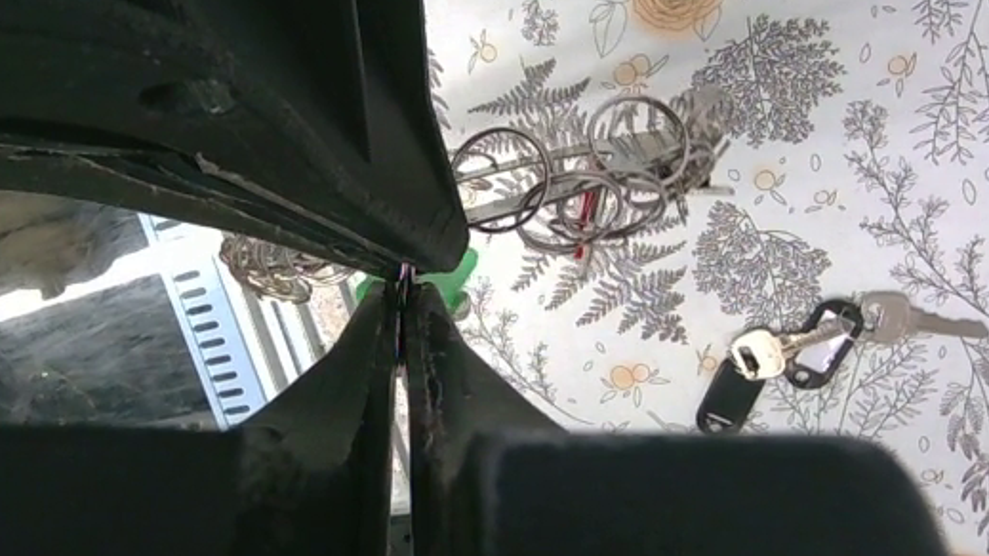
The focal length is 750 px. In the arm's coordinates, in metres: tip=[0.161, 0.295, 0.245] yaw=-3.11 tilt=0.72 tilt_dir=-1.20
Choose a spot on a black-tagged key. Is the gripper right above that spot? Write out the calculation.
Black-tagged key: pixel (730, 400)
Spot straight below the gripper: (545, 147)
Error right in the picture ≈ 0.096 m
Error up in the picture ≈ -0.124 m
Picture right, in the arm's axes = (cos(yaw), sin(yaw)) = (cos(-3.11), sin(-3.11)) = (-1.000, -0.032)
Picture up, in the arm's axes = (-sin(yaw), cos(yaw)) = (0.032, -1.000)
Move = error right * picture right + error up * picture up = 0.096 * (-1.000, -0.032) + (-0.124) * (0.032, -1.000) = (-0.100, 0.121) m
Target = tip + move = (0.161, 0.295) + (-0.100, 0.121) = (0.061, 0.416) m
Distance to move = sqrt((-0.100)^2 + 0.121^2) = 0.157 m
Lined up (within 0.02 m)? 0.157 >= 0.02, so no
